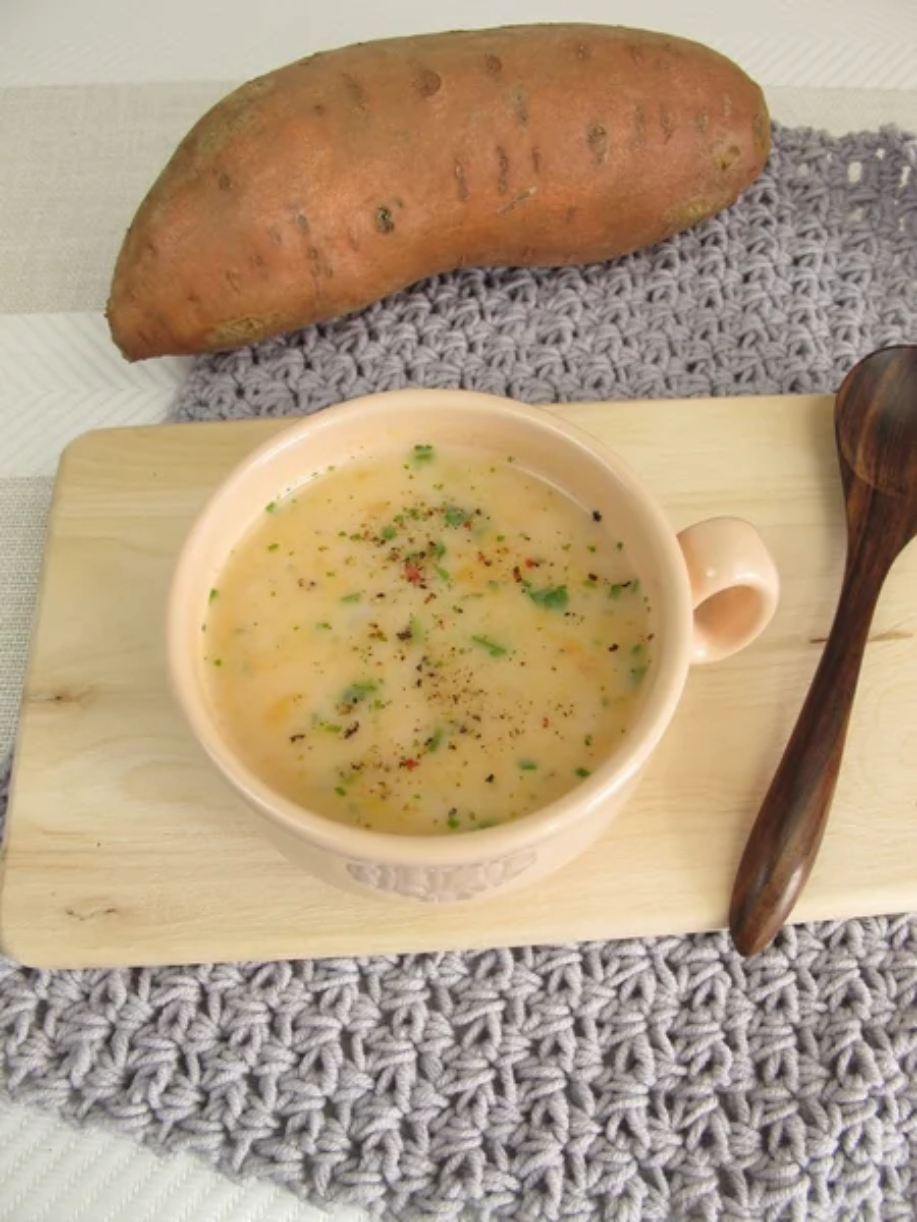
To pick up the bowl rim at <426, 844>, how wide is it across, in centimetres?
11.3 centimetres or so.
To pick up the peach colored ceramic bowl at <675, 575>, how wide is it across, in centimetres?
11.4 centimetres or so.
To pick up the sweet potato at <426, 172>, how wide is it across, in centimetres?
6.8 centimetres or so.
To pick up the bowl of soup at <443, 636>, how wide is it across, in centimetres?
11.8 centimetres or so.
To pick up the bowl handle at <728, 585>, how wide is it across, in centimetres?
2.0 centimetres or so.
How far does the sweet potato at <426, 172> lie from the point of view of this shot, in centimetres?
Approximately 59.1 centimetres.
